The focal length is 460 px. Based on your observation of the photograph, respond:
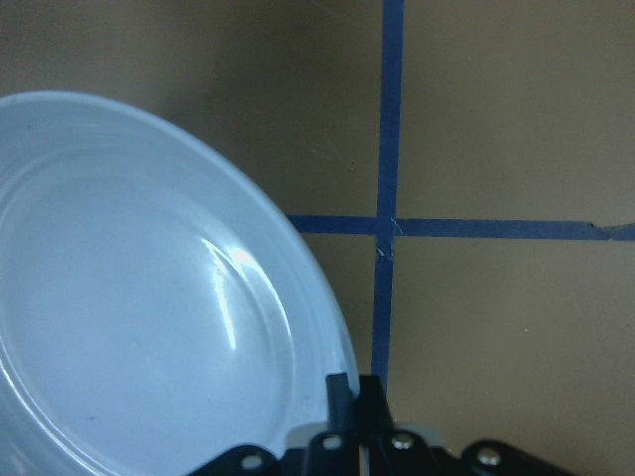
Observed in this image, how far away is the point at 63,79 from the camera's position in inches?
9.40

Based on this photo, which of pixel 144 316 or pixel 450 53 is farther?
pixel 450 53

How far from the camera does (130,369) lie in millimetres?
201

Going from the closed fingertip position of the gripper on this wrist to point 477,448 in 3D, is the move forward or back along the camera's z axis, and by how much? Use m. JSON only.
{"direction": "back", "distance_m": 0.051}

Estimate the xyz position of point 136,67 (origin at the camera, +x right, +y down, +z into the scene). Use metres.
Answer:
(-0.093, -0.086, 0.234)

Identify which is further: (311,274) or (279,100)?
(279,100)

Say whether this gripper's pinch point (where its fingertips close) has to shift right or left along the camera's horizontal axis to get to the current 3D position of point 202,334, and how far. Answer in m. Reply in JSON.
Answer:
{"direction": "left", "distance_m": 0.061}

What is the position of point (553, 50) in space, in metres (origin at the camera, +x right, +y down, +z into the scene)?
(0.109, -0.088, 0.214)

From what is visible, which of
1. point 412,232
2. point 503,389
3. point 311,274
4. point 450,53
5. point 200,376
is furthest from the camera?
point 503,389

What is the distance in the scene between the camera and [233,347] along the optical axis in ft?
0.632

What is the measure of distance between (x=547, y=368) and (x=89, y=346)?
23.6cm

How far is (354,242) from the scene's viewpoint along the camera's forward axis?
9.72 inches

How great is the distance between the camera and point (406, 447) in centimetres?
11.0

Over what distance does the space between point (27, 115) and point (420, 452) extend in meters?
0.157

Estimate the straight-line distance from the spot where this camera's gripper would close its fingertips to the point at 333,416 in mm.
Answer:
33

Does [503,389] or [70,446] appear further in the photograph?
[503,389]

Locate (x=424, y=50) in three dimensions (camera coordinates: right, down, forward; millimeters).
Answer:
(50, -89, 219)

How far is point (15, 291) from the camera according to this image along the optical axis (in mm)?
196

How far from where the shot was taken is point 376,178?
237 mm

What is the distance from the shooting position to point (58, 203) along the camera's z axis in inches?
7.24

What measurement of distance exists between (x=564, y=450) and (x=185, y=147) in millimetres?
270

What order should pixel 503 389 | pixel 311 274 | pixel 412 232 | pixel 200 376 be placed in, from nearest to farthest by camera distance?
pixel 311 274 → pixel 200 376 → pixel 412 232 → pixel 503 389

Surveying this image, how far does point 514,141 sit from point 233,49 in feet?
0.477

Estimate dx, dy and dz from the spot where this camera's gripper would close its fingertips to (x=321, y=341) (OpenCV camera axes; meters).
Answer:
(-0.011, -0.018, 0.017)

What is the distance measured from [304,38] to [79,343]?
17.4cm

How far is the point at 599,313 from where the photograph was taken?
247 millimetres

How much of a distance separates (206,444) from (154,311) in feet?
0.208
